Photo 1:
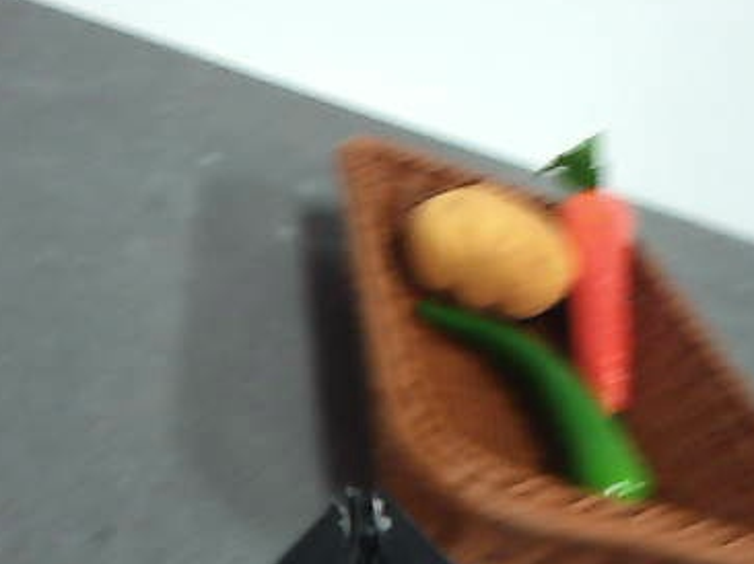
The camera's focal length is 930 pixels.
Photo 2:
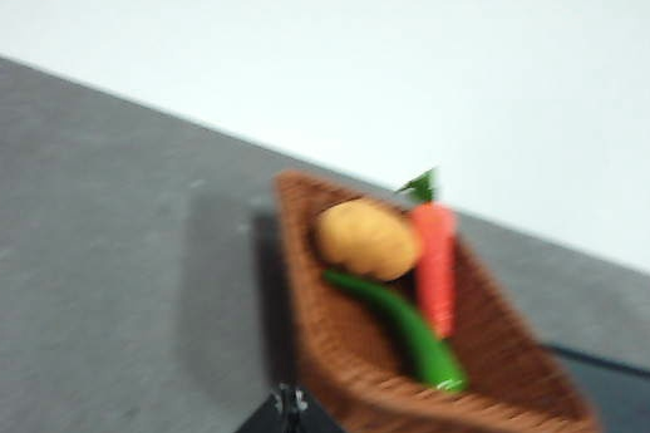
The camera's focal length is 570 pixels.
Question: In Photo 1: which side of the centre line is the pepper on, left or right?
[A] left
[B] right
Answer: [B]

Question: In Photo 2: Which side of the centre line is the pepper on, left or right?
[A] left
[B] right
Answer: [B]

